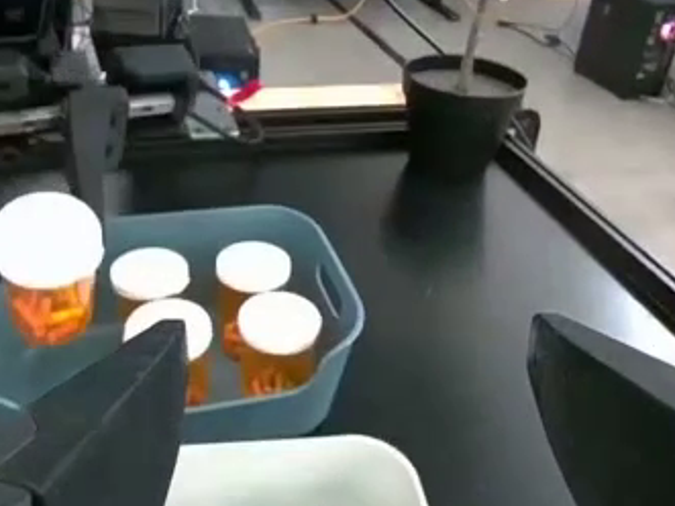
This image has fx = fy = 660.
[request] Mirror this picture across its vertical midline: is the blue bin @ (x=9, y=372) now left or right of centre?
[reply] right
[request] Which direction, right or left, would the white cap @ (x=43, y=231) travel in this view if relocated farther from the gripper on the same side?
[reply] left
[request] Nudging the white cap @ (x=43, y=231) sideways with fingers on its left side in the camera's view: toward the gripper or away from the gripper?
[reply] toward the gripper
